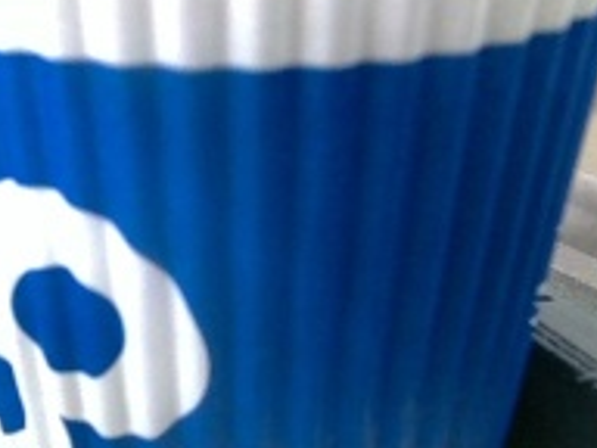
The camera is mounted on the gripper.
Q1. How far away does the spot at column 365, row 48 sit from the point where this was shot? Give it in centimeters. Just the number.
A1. 4.8

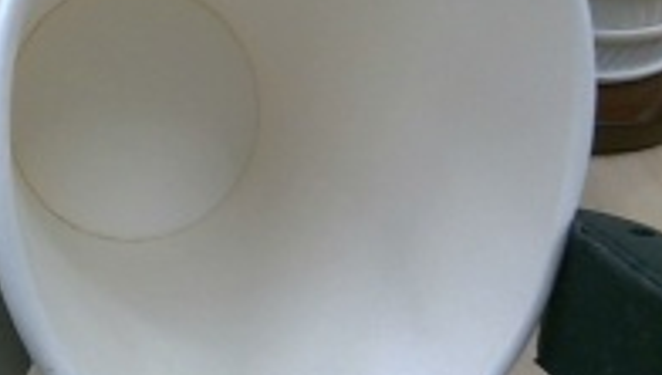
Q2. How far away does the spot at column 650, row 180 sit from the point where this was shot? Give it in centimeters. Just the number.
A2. 20.9

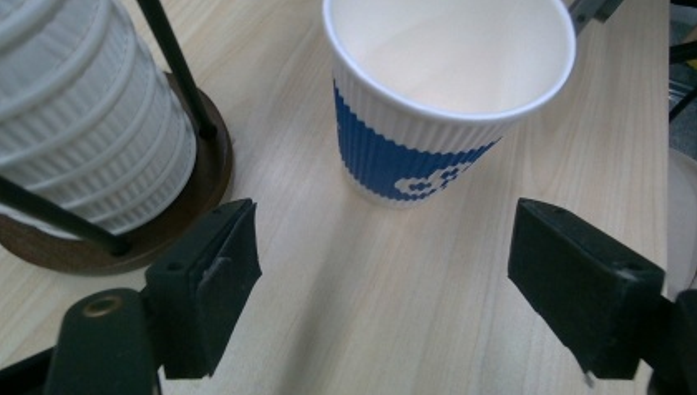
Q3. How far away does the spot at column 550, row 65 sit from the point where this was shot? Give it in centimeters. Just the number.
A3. 11.4

